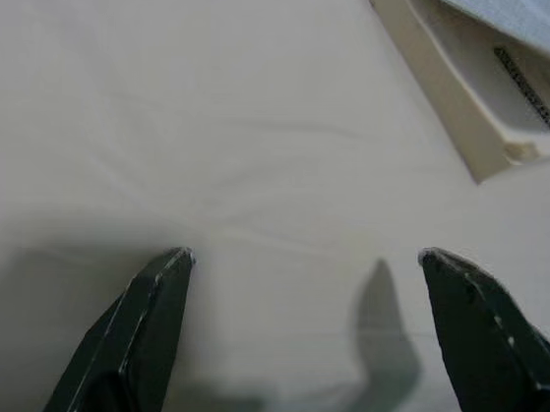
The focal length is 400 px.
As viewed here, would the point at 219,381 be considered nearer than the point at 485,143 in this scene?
Yes

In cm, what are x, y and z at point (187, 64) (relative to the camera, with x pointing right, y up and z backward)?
(-2.8, 4.6, -12.8)

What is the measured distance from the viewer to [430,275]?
103 millimetres

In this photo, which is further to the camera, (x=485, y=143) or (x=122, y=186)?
(x=485, y=143)

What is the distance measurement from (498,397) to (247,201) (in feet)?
0.252

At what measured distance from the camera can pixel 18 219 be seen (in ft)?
0.317

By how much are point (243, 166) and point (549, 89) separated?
0.475ft

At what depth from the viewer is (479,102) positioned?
0.149 m

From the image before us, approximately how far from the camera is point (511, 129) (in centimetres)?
14.8

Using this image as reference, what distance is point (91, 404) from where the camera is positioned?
0.066 m

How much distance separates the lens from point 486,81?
157mm

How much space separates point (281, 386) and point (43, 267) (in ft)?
0.222

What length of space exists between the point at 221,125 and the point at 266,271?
0.047 m

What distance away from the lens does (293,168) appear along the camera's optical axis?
0.129 m

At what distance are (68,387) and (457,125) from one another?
0.155m

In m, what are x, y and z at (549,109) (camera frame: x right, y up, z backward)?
(0.116, 0.041, -0.166)

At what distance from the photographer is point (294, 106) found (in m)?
0.140

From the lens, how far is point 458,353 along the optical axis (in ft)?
0.292

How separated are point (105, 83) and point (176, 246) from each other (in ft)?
0.177

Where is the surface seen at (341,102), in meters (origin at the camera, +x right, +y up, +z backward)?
(0.026, 0.039, -0.152)

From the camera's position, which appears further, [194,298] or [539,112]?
[539,112]
